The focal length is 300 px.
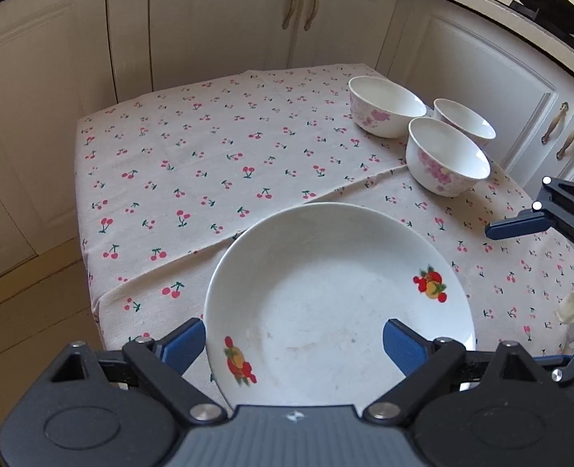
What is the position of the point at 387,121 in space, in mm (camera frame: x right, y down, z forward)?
(123, -140, 344)

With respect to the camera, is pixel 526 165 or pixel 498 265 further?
pixel 526 165

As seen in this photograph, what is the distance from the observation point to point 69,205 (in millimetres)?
650

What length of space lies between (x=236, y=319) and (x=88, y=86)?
614mm

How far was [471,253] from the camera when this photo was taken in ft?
0.915

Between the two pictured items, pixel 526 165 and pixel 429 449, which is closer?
pixel 429 449

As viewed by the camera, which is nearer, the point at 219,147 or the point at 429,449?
the point at 429,449

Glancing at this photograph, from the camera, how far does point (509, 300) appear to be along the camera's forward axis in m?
0.247

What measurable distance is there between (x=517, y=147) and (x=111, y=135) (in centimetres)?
92.3

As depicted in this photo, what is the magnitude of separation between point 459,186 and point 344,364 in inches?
8.94

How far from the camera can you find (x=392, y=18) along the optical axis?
0.785 meters

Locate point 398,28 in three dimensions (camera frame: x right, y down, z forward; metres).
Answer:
(0.361, -0.684, 0.787)

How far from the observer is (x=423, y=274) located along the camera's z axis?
0.208 metres

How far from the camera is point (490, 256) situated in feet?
0.922

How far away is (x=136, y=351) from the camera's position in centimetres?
8.8

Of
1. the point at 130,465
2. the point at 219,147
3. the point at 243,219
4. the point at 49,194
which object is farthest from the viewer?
the point at 49,194

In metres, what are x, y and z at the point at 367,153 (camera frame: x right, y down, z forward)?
(0.098, -0.099, 0.358)

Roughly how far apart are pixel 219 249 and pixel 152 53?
1.791 feet

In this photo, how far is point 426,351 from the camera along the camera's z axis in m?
0.100

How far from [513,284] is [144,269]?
0.366 m

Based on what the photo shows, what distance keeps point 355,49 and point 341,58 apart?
61 mm

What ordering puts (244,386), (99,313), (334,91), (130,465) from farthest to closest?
(334,91) > (99,313) > (244,386) > (130,465)

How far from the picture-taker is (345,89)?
467 mm
